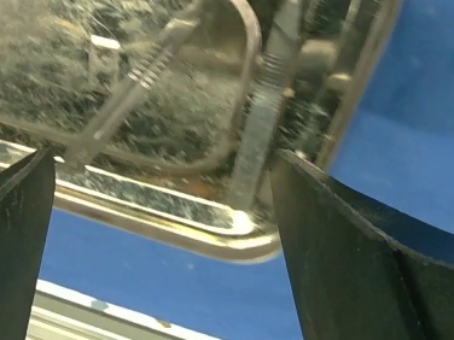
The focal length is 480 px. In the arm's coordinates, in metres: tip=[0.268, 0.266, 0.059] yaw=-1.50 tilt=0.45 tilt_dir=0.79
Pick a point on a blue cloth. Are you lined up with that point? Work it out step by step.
Blue cloth: at (444, 139)
Going straight down, the gripper lands at: (197, 96)
Error right in the picture ≈ 0.089 m
Error up in the picture ≈ -0.002 m
Picture right, in the arm's axes = (cos(yaw), sin(yaw)) = (cos(-1.50), sin(-1.50)) = (0.071, -0.997)
Picture up, in the arm's axes = (-sin(yaw), cos(yaw)) = (0.997, 0.071)
Move = error right · picture right + error up · picture up = 0.089 · (0.071, -0.997) + (-0.002) · (0.997, 0.071) = (0.004, -0.089) m
Target = tip + move = (0.268, 0.266) + (0.004, -0.089) = (0.272, 0.177) m
Length of the move = √(0.004² + (-0.089)²) = 0.089 m
Lined up (within 0.02 m)? 0.089 ≥ 0.02, so no
